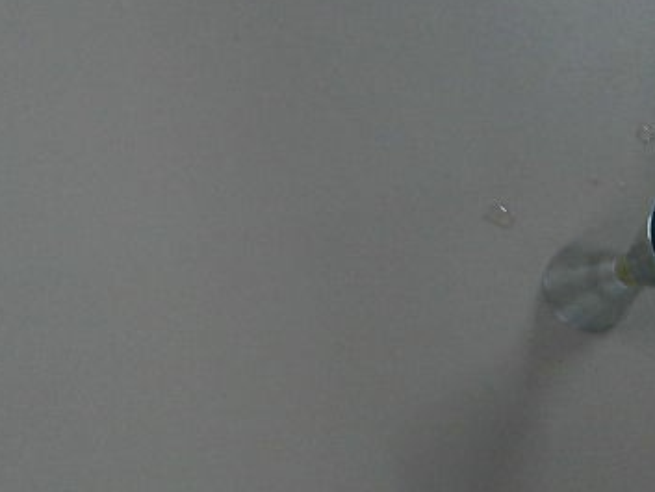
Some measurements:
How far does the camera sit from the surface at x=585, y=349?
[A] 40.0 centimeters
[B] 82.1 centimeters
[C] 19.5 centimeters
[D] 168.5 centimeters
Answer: A
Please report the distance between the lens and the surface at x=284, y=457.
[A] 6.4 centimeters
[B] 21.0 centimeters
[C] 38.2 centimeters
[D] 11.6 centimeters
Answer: C
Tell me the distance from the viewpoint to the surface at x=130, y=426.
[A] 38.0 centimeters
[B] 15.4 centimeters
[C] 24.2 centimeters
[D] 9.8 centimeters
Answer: A
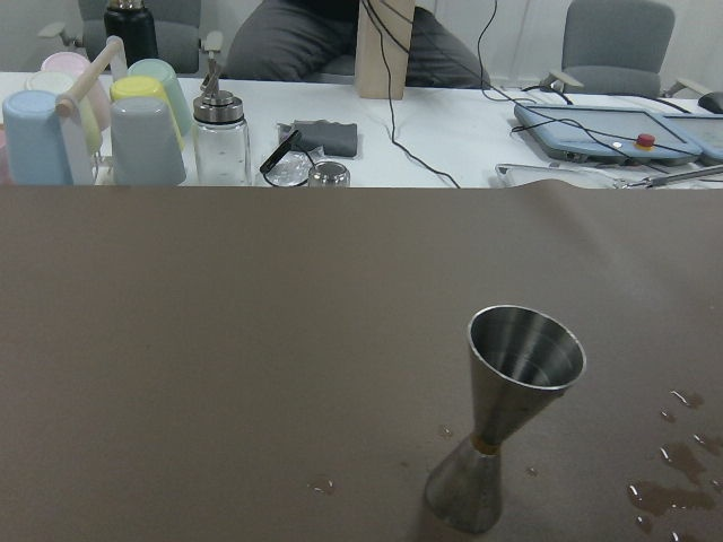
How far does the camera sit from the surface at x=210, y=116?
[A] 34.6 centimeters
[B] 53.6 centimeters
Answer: B
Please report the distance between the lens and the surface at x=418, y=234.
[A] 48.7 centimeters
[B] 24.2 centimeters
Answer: A
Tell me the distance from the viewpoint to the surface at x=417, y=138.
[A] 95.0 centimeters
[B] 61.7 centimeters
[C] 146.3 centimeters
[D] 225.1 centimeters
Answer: A
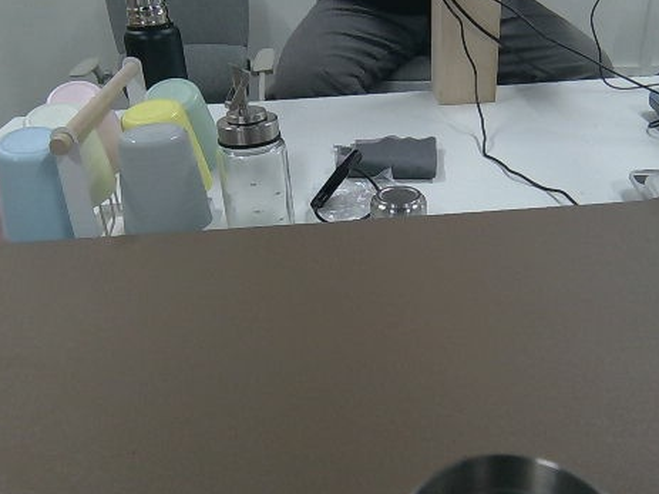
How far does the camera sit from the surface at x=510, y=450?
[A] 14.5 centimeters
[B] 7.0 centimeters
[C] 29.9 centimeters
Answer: C
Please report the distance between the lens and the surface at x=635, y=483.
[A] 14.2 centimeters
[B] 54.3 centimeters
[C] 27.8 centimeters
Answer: C
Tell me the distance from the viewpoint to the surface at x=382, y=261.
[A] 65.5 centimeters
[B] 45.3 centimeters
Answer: B
